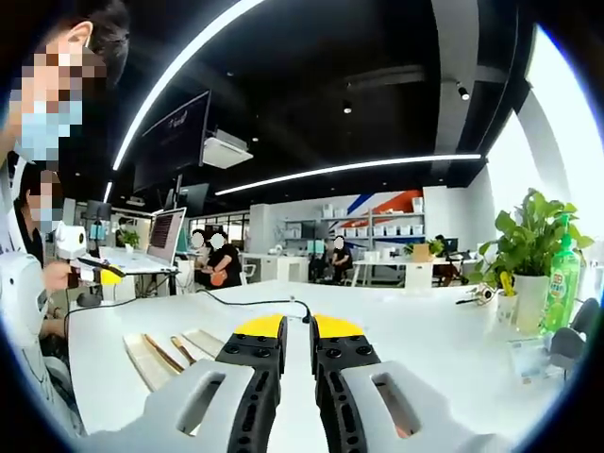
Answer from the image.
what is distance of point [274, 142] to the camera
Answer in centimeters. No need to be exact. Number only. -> 341
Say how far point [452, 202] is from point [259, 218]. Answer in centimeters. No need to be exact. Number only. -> 541
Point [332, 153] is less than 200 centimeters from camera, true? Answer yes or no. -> no
